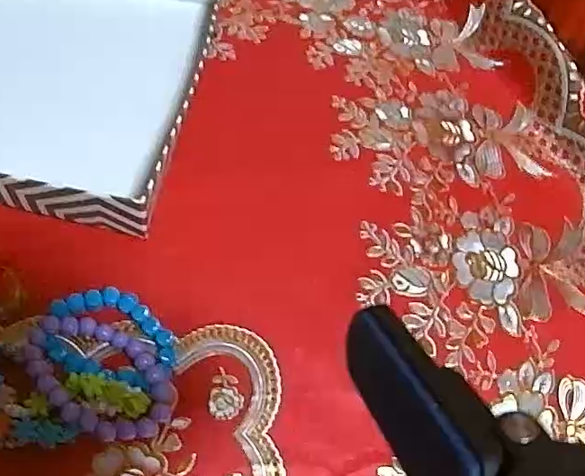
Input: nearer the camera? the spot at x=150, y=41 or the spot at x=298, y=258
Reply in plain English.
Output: Looking at the spot at x=150, y=41 and the spot at x=298, y=258, what sits nearer the lens is the spot at x=298, y=258.
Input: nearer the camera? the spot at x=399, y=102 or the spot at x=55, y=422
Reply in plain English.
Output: Looking at the spot at x=399, y=102 and the spot at x=55, y=422, what sits nearer the lens is the spot at x=55, y=422.
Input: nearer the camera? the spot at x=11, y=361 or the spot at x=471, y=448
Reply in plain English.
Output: Looking at the spot at x=11, y=361 and the spot at x=471, y=448, what sits nearer the lens is the spot at x=471, y=448.
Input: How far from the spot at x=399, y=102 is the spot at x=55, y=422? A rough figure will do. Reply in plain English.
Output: The distance separating the spot at x=55, y=422 and the spot at x=399, y=102 is roughly 0.30 meters.
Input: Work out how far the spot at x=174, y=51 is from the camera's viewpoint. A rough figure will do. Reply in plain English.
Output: Along the camera's viewing axis, the spot at x=174, y=51 is 0.38 meters out.
